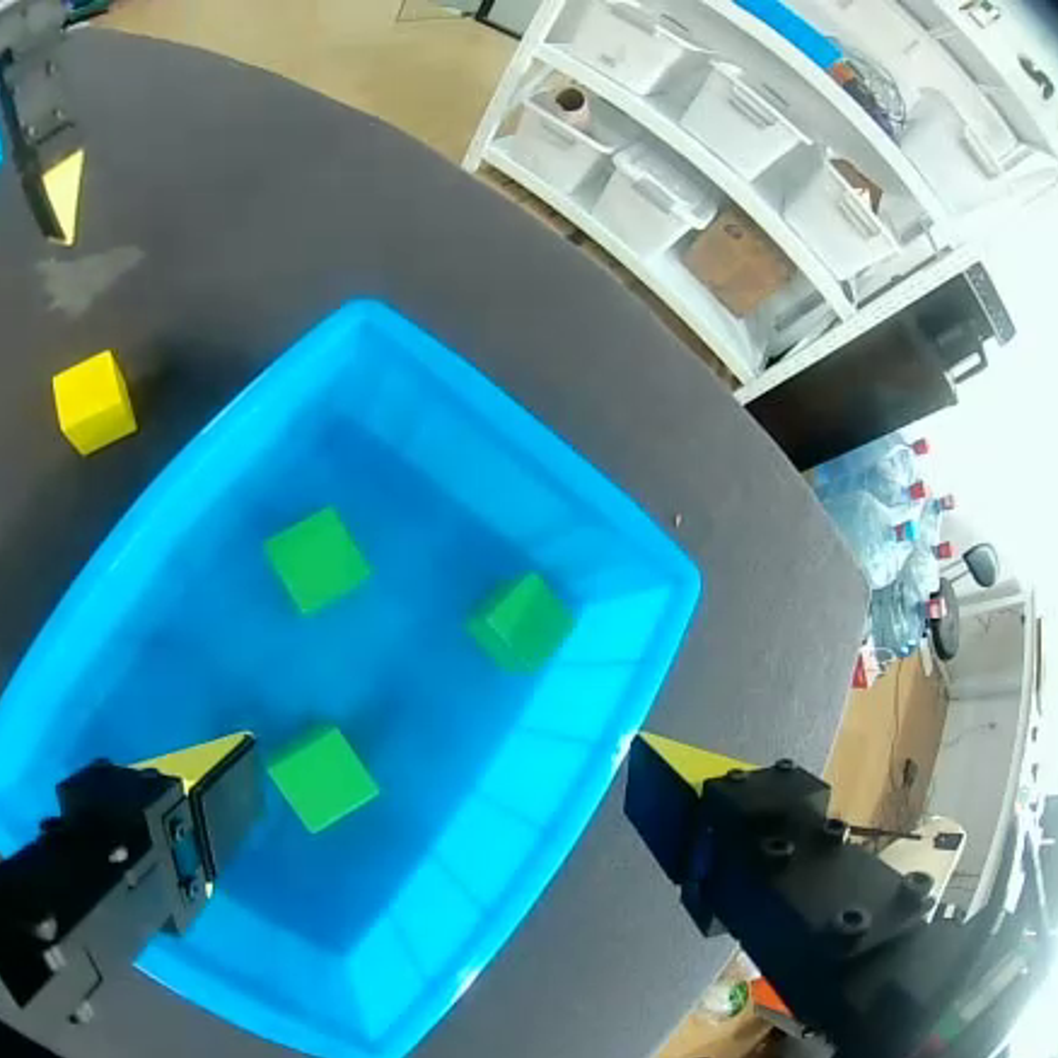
Q: Does hugging the right side of the frame give more or less clearance from the green cube at pixel <320, 566> than hugging the left side?
A: more
Q: A point one quarter of the way from the yellow cube at pixel <95, 411> toward the green cube at pixel <320, 566> lies on which side of the yellow cube at pixel <95, 411>, right or left?
A: right
Q: Would a small pan to the right move the yellow cube at pixel <95, 411> closer to the edge of the picture?
A: yes
